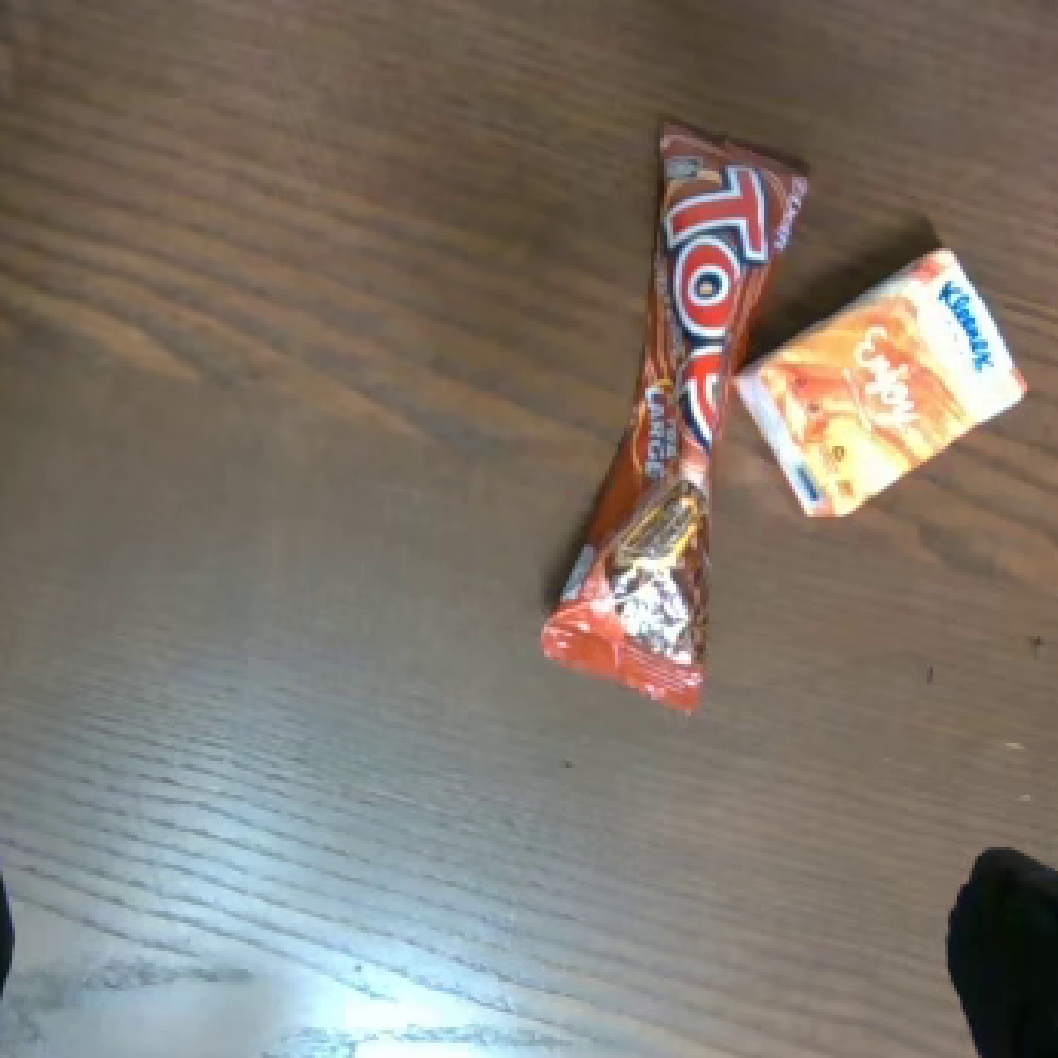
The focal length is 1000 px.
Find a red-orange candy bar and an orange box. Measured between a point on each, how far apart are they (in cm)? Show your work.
Red-orange candy bar: at (628, 622), depth ≈ 30.3 cm
Orange box: at (866, 395), depth ≈ 30.0 cm
Difference in the image plane ≈ 9.9 cm
Depth difference = 30.3 - 30.0 = 0.3 cm
Straight-line distance = √(difference in the image plane² + depth difference²) = √(9.9² + 0.3²) = 9.9 cm
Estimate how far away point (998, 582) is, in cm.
33.2
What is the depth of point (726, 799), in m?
0.33
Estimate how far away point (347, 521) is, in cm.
32.3
